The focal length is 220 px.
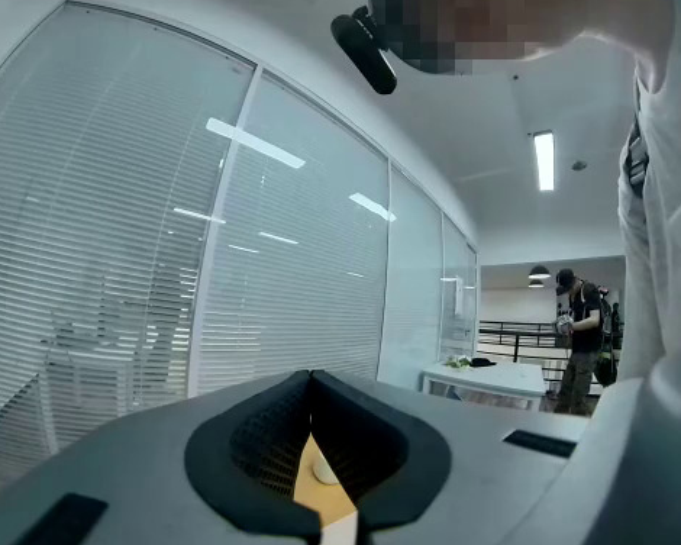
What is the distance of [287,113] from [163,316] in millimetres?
1110

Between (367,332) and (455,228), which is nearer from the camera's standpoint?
(367,332)

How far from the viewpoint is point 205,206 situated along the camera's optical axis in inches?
26.63

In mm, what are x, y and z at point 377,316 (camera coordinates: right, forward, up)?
(245, 1434, -290)

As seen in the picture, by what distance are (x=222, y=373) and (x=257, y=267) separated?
43.4 cm

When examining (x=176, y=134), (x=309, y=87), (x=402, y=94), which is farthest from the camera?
(x=402, y=94)

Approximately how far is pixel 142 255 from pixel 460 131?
11.892 feet

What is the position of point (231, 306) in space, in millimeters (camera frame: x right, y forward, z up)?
(-403, 743, -130)

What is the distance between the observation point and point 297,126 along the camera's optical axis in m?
1.013

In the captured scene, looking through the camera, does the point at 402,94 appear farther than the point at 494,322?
No

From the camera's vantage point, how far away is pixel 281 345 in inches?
35.42

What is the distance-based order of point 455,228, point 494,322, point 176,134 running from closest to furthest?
point 176,134
point 455,228
point 494,322

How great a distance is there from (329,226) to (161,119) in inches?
35.63

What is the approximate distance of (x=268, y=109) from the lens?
0.882m

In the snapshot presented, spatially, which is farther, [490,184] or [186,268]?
[490,184]

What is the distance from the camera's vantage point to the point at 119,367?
0.441 meters

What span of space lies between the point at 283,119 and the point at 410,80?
80.03 inches

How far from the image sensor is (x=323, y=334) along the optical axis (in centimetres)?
108.0

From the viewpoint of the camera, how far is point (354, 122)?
1.392 metres

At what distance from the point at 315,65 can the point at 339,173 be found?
2.882ft

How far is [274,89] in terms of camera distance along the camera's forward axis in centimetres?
90.8

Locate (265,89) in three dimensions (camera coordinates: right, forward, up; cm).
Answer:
(-35.2, 87.1, 94.6)

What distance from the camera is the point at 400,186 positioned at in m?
1.789
